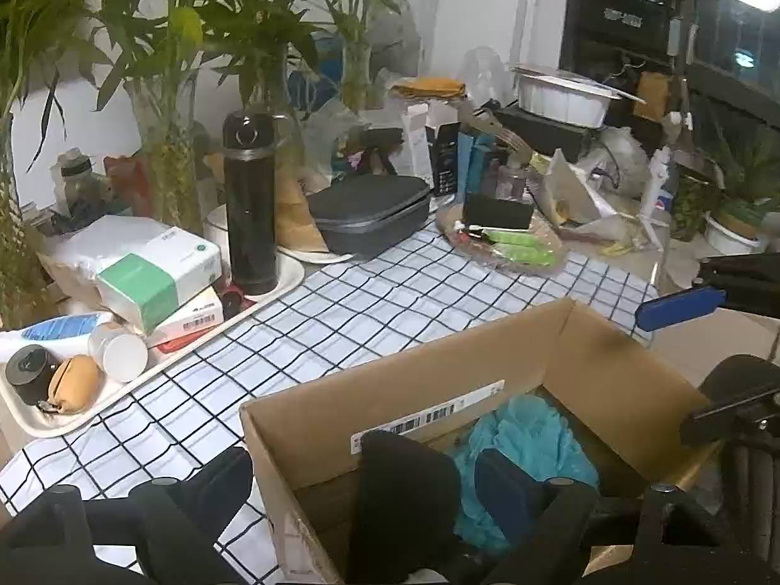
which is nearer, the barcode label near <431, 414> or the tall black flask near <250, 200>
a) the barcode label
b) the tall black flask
a) the barcode label
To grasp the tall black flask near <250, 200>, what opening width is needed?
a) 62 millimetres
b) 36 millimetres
a) 62 millimetres
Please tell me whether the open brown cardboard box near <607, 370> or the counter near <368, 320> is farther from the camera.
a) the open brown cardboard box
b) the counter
b) the counter
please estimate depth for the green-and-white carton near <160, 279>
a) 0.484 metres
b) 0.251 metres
a) 0.484 metres
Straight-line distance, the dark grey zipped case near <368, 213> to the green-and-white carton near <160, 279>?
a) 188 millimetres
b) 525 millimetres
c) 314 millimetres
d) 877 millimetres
c) 314 millimetres
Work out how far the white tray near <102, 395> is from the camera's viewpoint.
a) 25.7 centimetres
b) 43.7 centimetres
b) 43.7 centimetres
